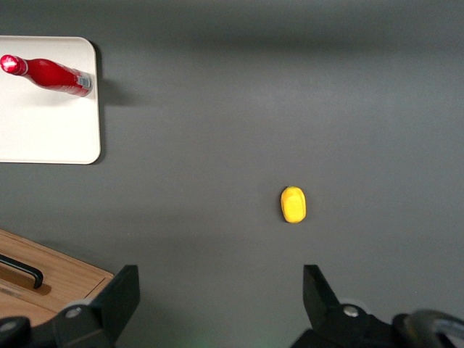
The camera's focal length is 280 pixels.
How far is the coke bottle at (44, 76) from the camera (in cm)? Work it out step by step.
Real size ≈ 4.7 cm
Endpoints: (42, 87), (49, 60)
Apparent size = √((49 − 42)² + (87 − 60)²) = 28 px
Depth = focal length × real size / apparent size = 280 × 4.7 / 28 = 47.0 cm
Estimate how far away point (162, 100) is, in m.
0.597
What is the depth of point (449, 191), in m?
0.618
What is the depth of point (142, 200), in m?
0.633
